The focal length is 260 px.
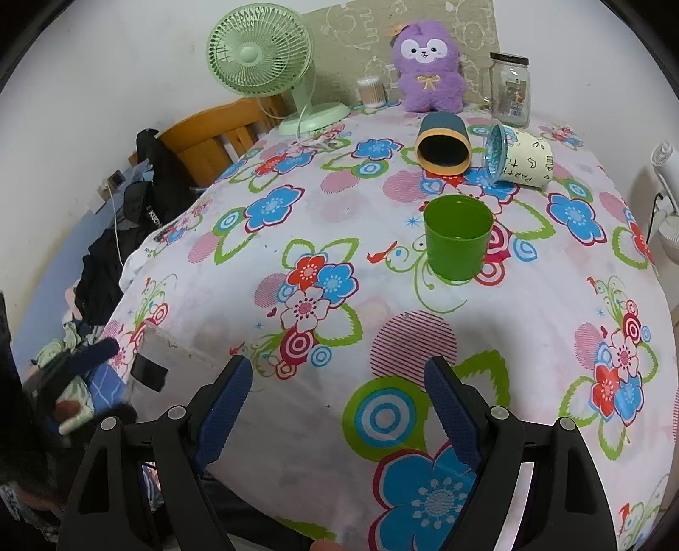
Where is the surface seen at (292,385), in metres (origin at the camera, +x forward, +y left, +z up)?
(0.174, 0.032, -0.067)

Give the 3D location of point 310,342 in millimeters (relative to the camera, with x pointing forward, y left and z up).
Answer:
(191, 20, -39)

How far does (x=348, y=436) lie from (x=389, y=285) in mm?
116

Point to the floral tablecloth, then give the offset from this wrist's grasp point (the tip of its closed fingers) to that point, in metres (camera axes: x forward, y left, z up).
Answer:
(530, 330), offset (0.016, -0.135, 0.008)

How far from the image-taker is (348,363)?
174 mm

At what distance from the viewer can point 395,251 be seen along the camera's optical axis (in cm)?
21.9

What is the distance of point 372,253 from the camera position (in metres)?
0.23

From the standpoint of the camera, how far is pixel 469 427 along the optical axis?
0.220 ft

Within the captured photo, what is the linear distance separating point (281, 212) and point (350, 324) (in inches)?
7.21

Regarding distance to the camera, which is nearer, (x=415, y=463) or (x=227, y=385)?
(x=227, y=385)

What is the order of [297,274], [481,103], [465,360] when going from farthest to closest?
1. [481,103]
2. [297,274]
3. [465,360]

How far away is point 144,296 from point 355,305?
0.992ft

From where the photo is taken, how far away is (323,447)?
0.14 m

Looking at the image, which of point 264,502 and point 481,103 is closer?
point 264,502

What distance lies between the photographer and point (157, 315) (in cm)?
26.3

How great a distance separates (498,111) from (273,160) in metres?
0.43

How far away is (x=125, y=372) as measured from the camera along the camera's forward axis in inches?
8.79

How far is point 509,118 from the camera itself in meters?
0.31
